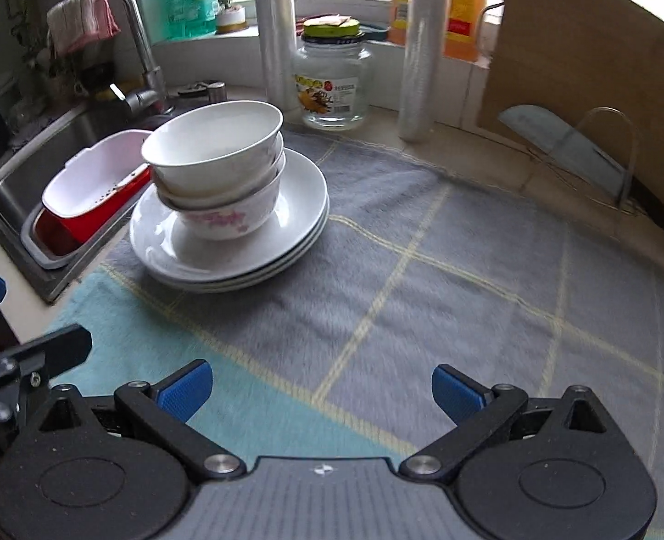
> Does the spot at (201,312) appear deeper in the image than the spot at (412,522)?
Yep
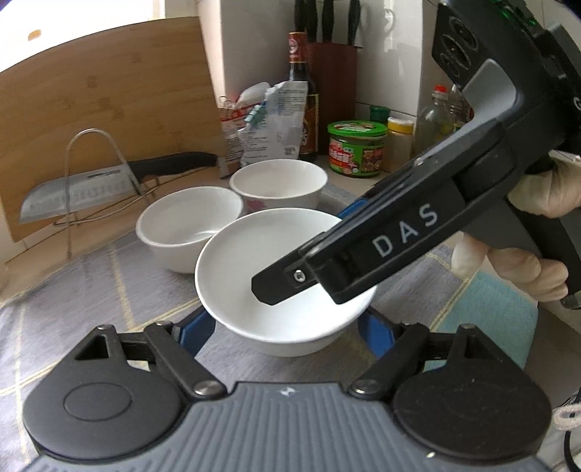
> Does the spot at (506,241) appear deeper in the image than the spot at (254,433)?
Yep
